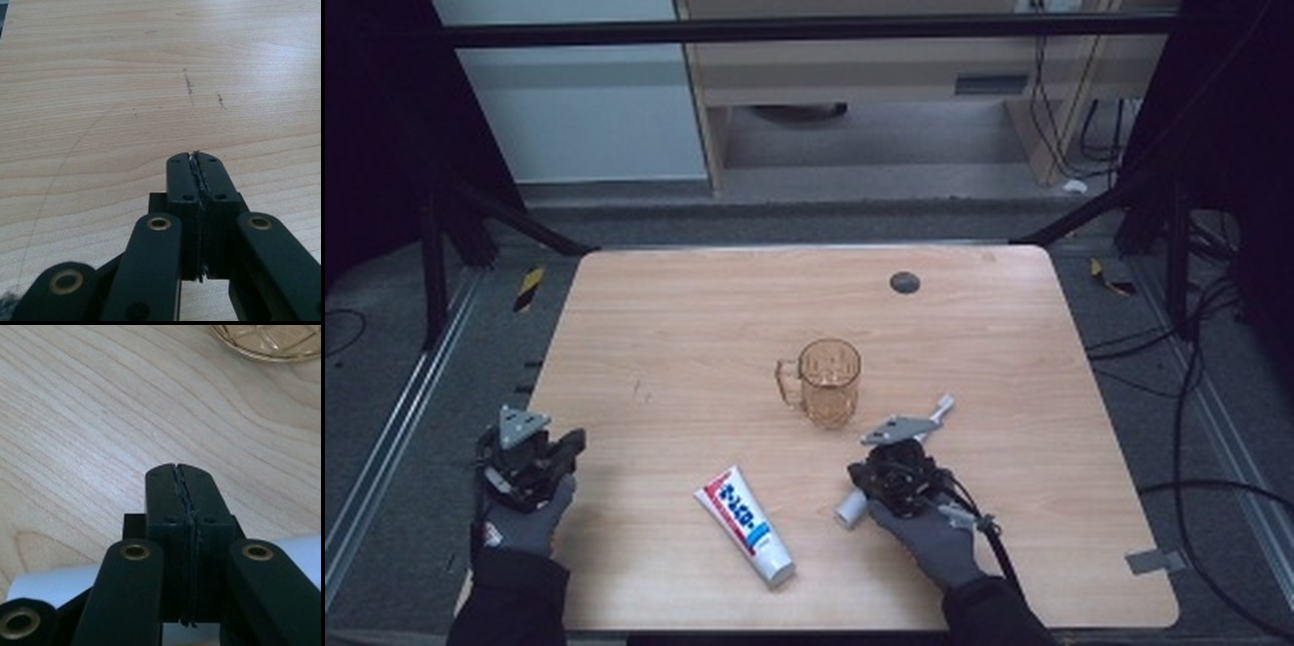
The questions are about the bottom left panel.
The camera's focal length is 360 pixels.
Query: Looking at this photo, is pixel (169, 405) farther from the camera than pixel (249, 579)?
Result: yes
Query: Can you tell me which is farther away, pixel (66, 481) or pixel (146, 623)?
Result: pixel (66, 481)
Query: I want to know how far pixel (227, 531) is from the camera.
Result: 7.8 centimetres
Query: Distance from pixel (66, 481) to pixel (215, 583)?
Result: 7.9 centimetres
